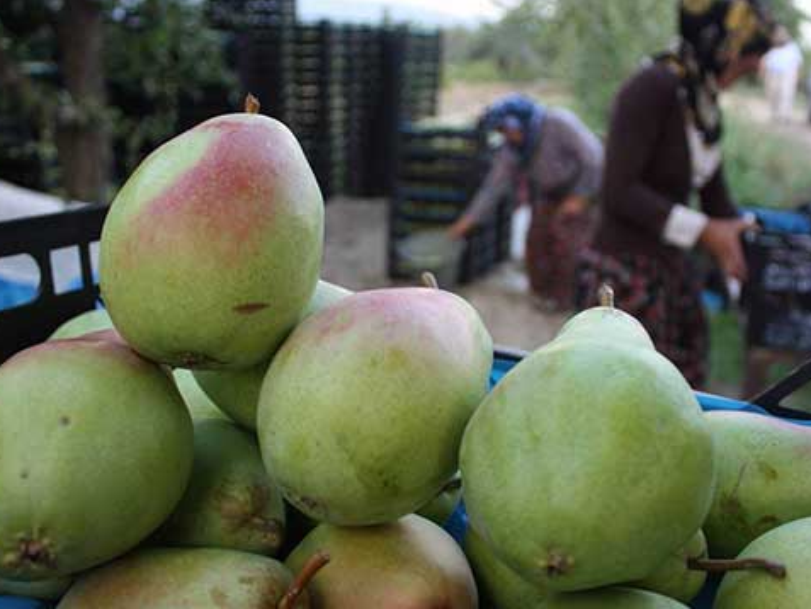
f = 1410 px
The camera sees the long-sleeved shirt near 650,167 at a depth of 3.77 m.
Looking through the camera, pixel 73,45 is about 4.74 m away.
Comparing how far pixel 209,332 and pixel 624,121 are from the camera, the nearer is pixel 209,332.
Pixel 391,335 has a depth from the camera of 2.20 m.
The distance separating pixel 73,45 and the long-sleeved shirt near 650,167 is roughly 2.11 m.
